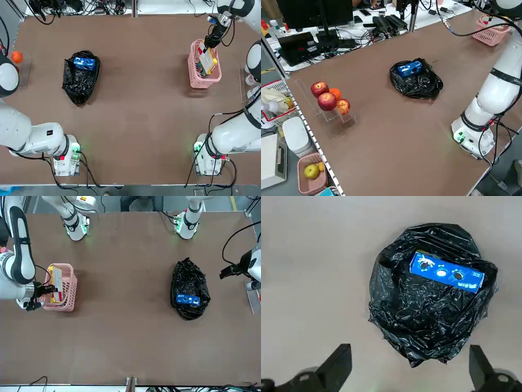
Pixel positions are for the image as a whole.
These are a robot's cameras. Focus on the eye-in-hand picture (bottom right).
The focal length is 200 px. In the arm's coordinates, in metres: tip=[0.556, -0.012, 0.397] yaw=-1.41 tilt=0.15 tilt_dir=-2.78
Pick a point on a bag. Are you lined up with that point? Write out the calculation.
Bag: at (427, 315)
Where the gripper would land: (416, 266)
Offset right in the image: about 0.026 m
Offset up in the image: about -0.155 m
Image right, in the arm's axes = (cos(yaw), sin(yaw)) = (cos(-1.41), sin(-1.41)) = (0.160, -0.987)
Image up, in the arm's axes = (-sin(yaw), cos(yaw)) = (0.987, 0.160)
Move = offset right * image right + offset up * image up = 0.026 * (0.160, -0.987) + (-0.155) * (0.987, 0.160) = (-0.149, -0.050) m
New position = tip + move = (0.556, -0.012) + (-0.149, -0.050) = (0.407, -0.062) m
Distance to move = sqrt((-0.149)^2 + (-0.050)^2) = 0.157 m
Lined up (within 0.02 m)? 0.157 >= 0.02, so no
